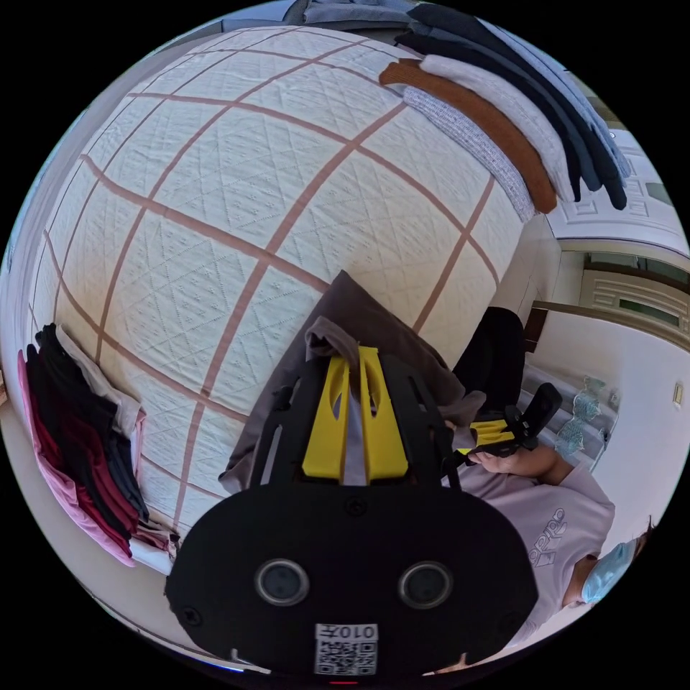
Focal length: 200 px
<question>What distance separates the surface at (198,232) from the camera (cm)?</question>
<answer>It's about 17.3 centimetres away.</answer>
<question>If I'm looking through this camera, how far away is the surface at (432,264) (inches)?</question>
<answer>Maybe 9.8 inches.</answer>
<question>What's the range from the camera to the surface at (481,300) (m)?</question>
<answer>0.292 metres or so.</answer>
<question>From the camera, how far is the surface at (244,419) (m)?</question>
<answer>The depth is 0.239 metres.</answer>
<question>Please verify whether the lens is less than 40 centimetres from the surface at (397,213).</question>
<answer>Yes</answer>
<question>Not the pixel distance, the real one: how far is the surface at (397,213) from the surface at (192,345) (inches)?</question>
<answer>I get 12.1 inches.</answer>
